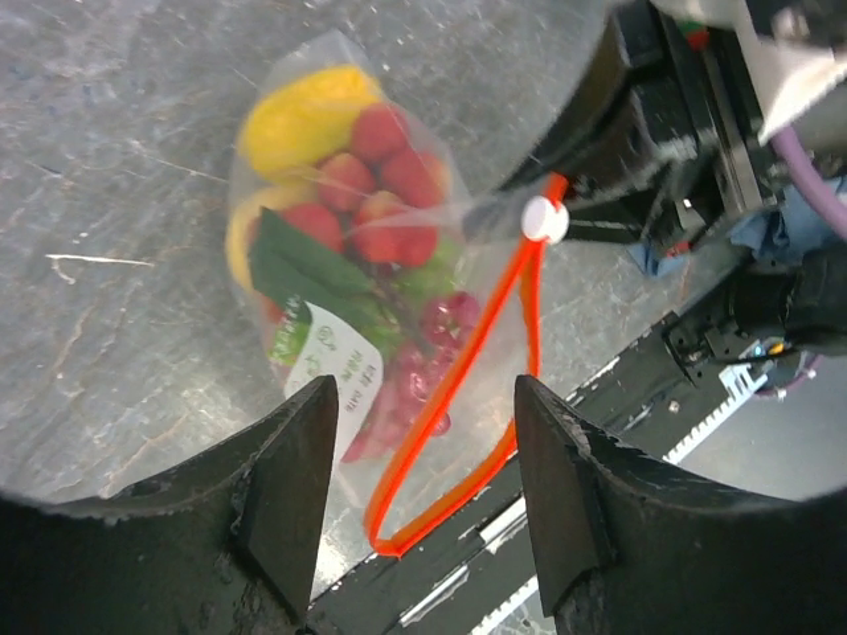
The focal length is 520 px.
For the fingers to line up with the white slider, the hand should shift 4.4 centimetres to the right.
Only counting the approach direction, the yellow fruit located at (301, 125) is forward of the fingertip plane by 22.6 centimetres.
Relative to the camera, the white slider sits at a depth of 18.7 centimetres.
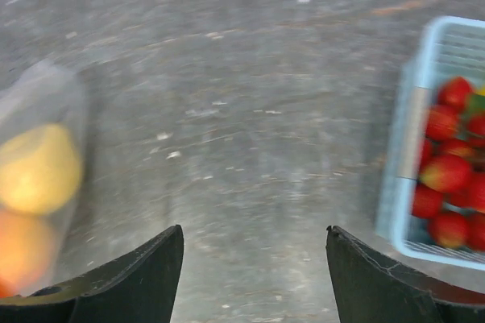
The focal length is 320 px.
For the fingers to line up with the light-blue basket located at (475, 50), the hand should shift 21.1 centimetres to the right.
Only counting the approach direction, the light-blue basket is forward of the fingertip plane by 21.3 centimetres.
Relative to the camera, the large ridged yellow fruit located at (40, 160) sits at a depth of 29.2 centimetres.
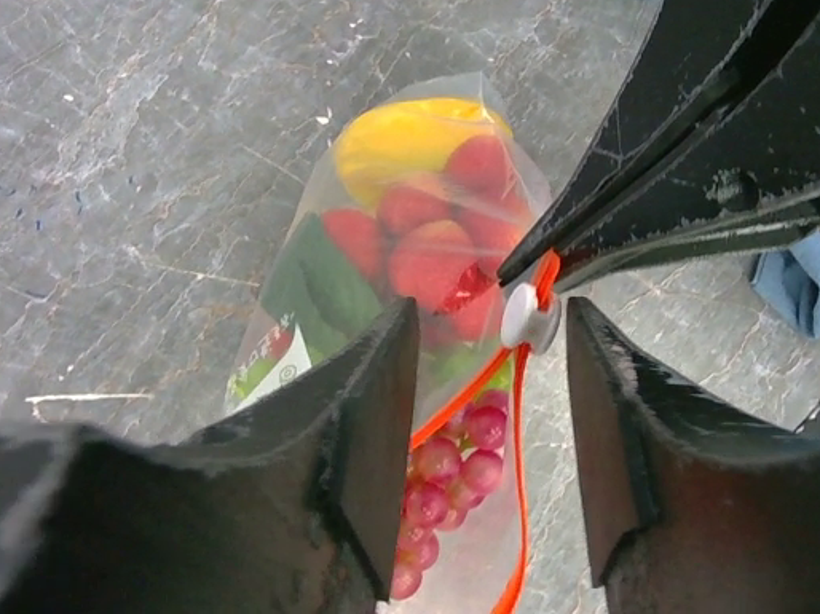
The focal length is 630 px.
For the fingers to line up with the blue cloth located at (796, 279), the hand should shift 21.3 centimetres to the right.
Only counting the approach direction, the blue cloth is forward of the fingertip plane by 16.9 centimetres.
